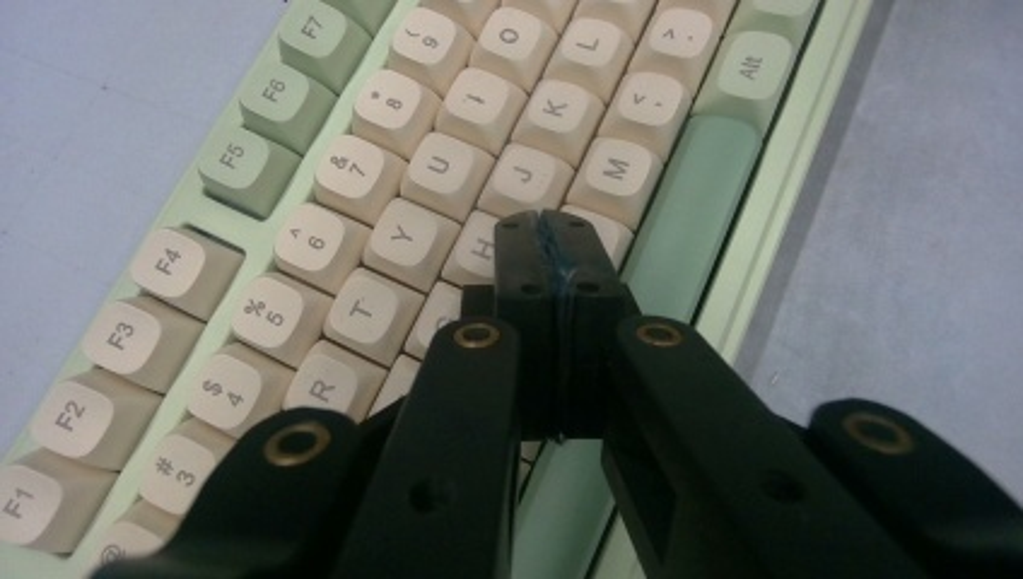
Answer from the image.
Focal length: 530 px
> If the long green space bar started tipping sideways toward the cream letter keys at column 423, row 182, which side of the long green space bar, right or left as the camera sees it, would need a brace? Return JSON.
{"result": "left"}
> If the long green space bar slid sideways at a constant speed, which way, left or right, would get it out of the photo sooner? Return JSON.
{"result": "right"}
